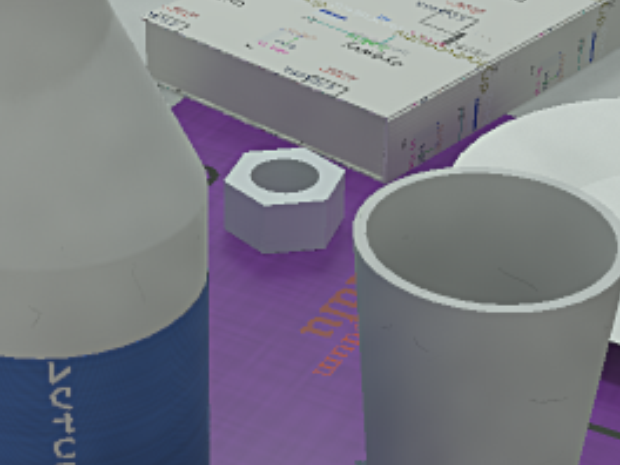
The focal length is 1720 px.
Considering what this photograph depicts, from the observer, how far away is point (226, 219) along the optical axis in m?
0.62

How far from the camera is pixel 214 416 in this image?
52.9 cm

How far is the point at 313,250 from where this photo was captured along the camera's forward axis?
612 mm

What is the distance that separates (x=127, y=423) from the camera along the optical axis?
0.35 metres

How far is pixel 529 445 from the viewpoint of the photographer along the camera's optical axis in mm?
407

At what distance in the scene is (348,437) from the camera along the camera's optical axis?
20.56 inches

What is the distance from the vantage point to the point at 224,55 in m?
0.69

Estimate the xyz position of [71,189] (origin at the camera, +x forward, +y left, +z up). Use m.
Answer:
(0.328, 0.046, 0.008)

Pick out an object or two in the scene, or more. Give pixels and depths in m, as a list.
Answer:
- book (400, 31): 0.702 m
- bottle (48, 308): 0.333 m
- cup (482, 372): 0.392 m

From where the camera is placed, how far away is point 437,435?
16.02 inches
